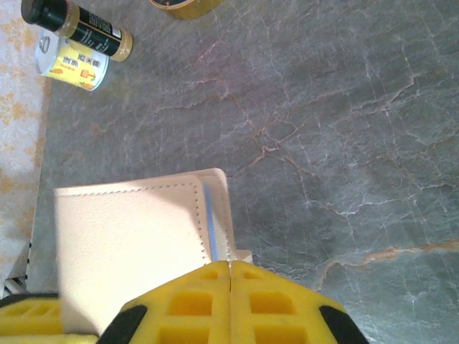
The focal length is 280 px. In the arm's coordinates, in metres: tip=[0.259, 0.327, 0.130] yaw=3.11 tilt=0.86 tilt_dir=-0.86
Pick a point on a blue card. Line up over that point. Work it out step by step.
Blue card: pixel (211, 223)
Spot straight below the gripper: (340, 243)
Error right in the image ≈ -0.018 m
Error up in the image ≈ 0.016 m
Image right, in the arm's axes = (cos(yaw), sin(yaw)) = (cos(3.11), sin(3.11)) = (-1.000, 0.032)
Image up, in the arm's axes = (-sin(yaw), cos(yaw)) = (-0.032, -1.000)
Move = error right × image right + error up × image up = -0.018 × (-1.000, 0.032) + 0.016 × (-0.032, -1.000) = (0.017, -0.017) m
Goal = tip + move = (0.259, 0.327) + (0.017, -0.017) = (0.276, 0.310) m
Length of the move = √(0.017² + (-0.017)²) = 0.024 m
Lined up before the move (within 0.02 m)? 0.024 ≥ 0.02, so no
